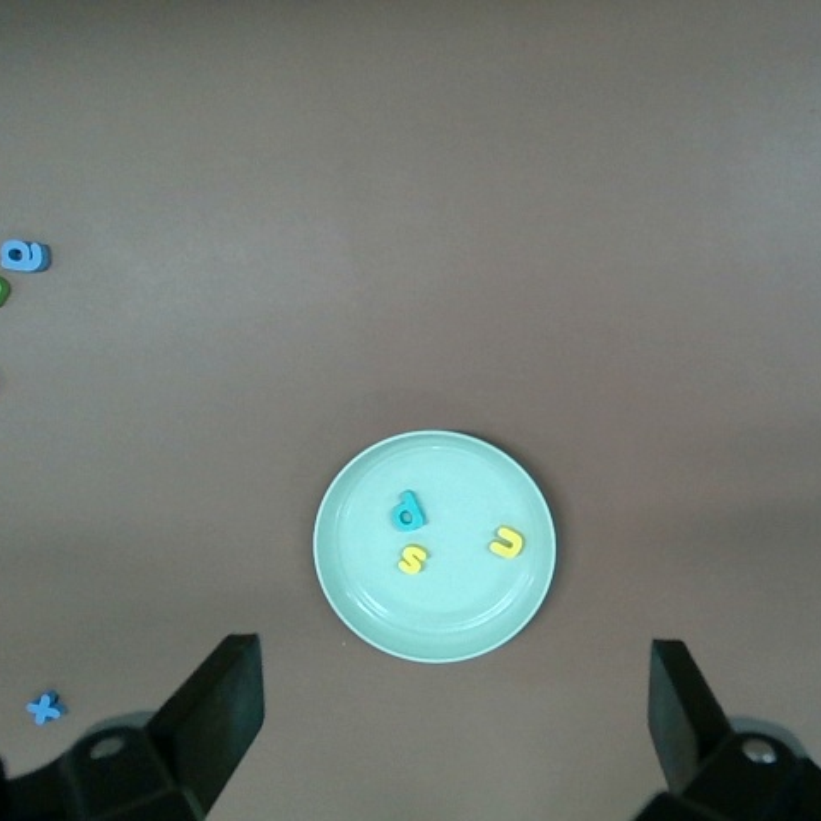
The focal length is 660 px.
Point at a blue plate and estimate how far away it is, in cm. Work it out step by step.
Location: (435, 573)
Edge pixels: (350, 462), (518, 630)
Span in the image = √((518 − 350)² + (630 − 462)²) = 238 px
Actual span ≈ 19.9 cm
Distance = focal length × actual span / span in the image = 660 × 19.9 / 238 = 55.2 cm
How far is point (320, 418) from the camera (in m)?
0.556
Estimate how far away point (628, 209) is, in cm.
52.7
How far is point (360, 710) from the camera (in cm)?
59.2
